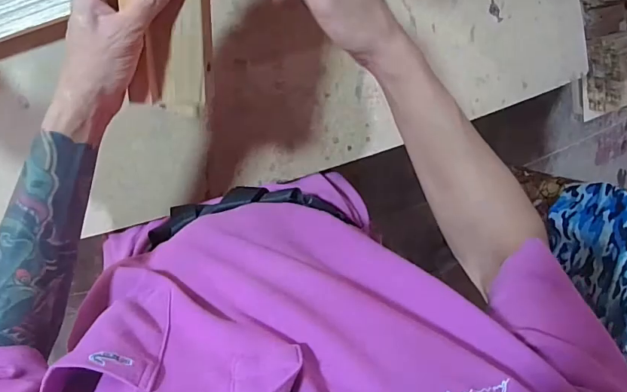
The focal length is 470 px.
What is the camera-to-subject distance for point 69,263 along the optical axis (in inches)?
12.57

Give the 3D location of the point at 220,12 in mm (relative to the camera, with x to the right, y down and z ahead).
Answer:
(-97, -200, 470)

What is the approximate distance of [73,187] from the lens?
0.301 meters

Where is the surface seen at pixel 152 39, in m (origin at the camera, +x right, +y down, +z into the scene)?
(-0.110, -0.108, 0.296)

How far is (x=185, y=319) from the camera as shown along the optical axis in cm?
29.7

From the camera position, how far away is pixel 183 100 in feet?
1.071

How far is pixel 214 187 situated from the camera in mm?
535

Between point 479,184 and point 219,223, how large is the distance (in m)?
0.229

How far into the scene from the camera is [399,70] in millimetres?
328

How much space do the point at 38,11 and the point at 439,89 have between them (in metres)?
0.389

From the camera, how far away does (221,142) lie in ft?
1.700

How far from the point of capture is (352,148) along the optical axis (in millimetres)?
570

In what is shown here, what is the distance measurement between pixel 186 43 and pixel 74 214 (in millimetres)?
154

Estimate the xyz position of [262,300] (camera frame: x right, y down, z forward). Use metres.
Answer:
(-0.032, 0.070, 0.305)

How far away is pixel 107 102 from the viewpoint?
289 mm
